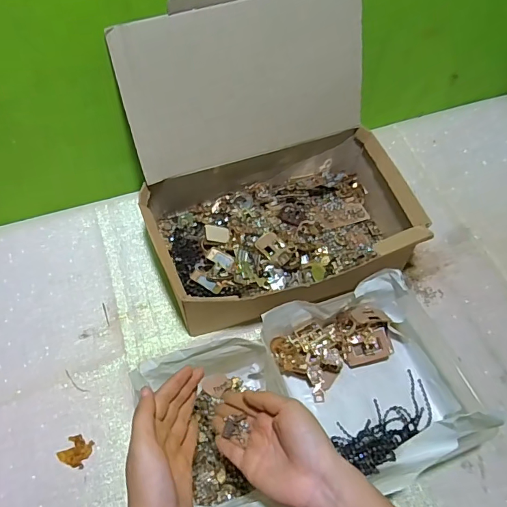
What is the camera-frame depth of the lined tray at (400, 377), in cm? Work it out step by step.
Opposite edges: (283, 305), (408, 486)
Physical span across the line of sight ≈ 25.7 cm
Span in the image = √((408 - 283)² + (486 - 305)²) = 220 px
Focal length ≈ 440 px
Distance from the camera = focal length · physical span / span in the image = 440 · 25.7 / 220 = 51.4 cm
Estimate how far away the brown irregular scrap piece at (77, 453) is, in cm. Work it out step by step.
Opposite edges: (82, 435), (63, 464)
Physical span across the line of sight ≈ 4.1 cm
Span in the image = √((82 - 63)² + (464 - 435)²) = 35 px
Distance from the camera = focal length · physical span / span in the image = 440 · 4.1 / 35 = 51.5 cm
